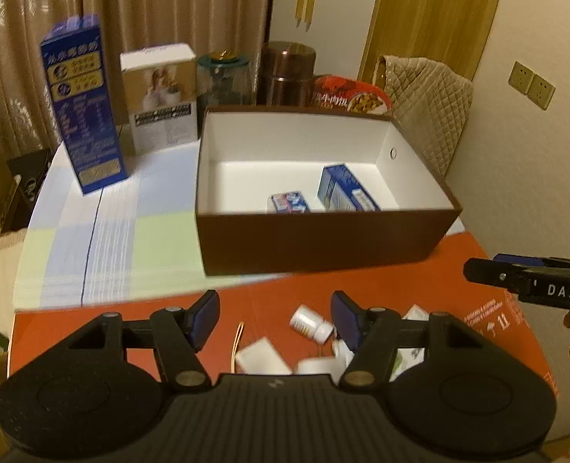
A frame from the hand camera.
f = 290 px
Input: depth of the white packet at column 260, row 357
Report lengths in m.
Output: 0.282
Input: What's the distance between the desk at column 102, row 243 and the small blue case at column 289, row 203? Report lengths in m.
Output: 0.289
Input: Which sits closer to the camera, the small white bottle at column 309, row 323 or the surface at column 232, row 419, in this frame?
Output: surface at column 232, row 419
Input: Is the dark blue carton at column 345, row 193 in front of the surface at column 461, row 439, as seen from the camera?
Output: No
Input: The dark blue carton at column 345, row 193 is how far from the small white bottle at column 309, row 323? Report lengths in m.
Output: 0.190
